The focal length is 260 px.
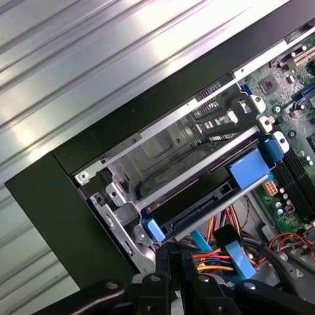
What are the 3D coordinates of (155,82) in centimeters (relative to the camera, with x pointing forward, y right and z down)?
(34.1, -0.2, -9.8)

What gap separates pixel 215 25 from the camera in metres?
0.35

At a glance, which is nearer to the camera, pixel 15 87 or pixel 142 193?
pixel 142 193

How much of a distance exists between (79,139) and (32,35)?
23.9 cm

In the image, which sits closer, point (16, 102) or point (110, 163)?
point (110, 163)

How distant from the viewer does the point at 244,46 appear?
0.17 metres

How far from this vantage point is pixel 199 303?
3.55 inches

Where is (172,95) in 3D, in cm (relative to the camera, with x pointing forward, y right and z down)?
(16.6, 0.9, -4.0)

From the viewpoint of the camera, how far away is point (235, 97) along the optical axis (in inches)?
7.92

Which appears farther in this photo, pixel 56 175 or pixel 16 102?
pixel 16 102

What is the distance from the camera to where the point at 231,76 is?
178mm

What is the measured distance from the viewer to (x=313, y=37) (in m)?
0.33

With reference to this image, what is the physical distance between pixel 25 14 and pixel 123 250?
31.3 cm

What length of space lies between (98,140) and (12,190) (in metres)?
0.06

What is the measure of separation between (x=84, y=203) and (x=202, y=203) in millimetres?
84

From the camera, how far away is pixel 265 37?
0.17m

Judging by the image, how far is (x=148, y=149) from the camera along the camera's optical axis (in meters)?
0.34
